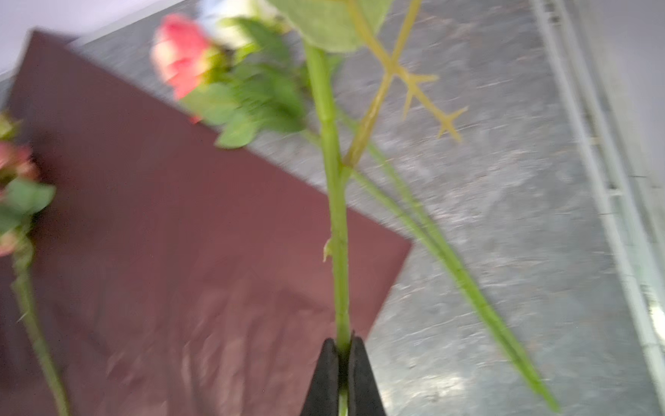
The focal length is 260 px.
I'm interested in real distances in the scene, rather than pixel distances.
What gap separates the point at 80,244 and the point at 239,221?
8.39 inches

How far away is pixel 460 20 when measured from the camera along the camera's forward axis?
0.25 meters

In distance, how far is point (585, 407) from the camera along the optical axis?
21.5 cm

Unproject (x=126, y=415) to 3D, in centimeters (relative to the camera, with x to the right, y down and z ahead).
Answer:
(-23.4, 22.1, 30.0)

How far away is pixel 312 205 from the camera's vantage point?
272 millimetres

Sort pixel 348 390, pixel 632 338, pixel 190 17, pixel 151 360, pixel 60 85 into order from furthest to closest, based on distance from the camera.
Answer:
pixel 60 85, pixel 190 17, pixel 151 360, pixel 632 338, pixel 348 390

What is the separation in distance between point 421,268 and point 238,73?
271 mm

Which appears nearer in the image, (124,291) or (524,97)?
(524,97)

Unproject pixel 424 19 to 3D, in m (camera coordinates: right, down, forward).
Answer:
(0.096, -0.184, 0.262)

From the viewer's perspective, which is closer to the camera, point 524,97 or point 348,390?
point 348,390

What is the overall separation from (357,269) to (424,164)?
0.392 ft

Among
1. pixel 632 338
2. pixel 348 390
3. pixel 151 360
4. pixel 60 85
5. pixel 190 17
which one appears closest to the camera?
pixel 348 390

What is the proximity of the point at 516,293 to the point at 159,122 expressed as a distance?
16.74 inches

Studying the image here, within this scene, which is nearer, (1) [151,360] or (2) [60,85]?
(1) [151,360]

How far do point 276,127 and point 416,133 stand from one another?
14.4 centimetres

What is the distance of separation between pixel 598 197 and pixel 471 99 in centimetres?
14.0

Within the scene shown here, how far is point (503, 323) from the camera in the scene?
23.1 cm

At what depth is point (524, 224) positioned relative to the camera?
0.763ft

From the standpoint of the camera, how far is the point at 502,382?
22.9cm

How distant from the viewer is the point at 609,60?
0.785 feet

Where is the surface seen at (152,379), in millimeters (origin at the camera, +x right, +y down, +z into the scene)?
(-203, 181, 296)

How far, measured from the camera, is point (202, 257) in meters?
0.29

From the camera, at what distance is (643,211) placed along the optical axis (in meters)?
0.21
